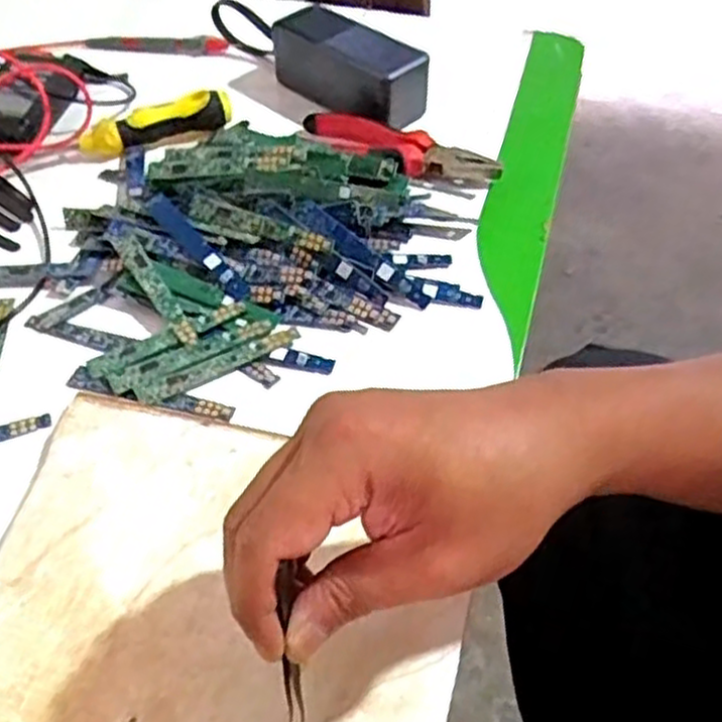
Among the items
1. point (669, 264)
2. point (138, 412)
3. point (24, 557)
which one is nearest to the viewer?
point (24, 557)

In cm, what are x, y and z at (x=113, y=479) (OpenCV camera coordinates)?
(-12.6, 6.1, 38.8)

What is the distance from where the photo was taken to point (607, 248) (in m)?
1.587

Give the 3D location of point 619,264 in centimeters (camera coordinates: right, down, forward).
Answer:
(52.0, -19.1, 157.2)

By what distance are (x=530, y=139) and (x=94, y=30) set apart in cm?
45.3

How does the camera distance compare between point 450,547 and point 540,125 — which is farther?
point 540,125

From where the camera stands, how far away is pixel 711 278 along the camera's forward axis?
1.573 m

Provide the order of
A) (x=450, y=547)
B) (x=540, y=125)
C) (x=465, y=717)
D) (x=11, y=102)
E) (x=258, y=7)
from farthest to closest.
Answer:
1. (x=465, y=717)
2. (x=540, y=125)
3. (x=258, y=7)
4. (x=11, y=102)
5. (x=450, y=547)

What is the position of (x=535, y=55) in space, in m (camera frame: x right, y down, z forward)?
(0.163, -0.282, 0.744)

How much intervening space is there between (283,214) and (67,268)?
0.144m

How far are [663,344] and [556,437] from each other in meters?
1.389

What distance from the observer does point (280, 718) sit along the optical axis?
30.7 centimetres

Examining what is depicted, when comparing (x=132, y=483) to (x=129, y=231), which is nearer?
(x=132, y=483)

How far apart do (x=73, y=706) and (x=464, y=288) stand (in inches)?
12.72

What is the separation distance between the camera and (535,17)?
8.570ft

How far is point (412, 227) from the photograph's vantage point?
53.5 cm

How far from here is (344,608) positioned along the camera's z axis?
0.262m

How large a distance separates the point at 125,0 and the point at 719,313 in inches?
49.33

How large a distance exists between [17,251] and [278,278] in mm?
184

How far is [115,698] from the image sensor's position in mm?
313

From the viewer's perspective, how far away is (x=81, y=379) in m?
0.445

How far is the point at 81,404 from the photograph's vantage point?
16.60 inches

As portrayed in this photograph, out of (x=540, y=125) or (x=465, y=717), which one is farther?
(x=465, y=717)
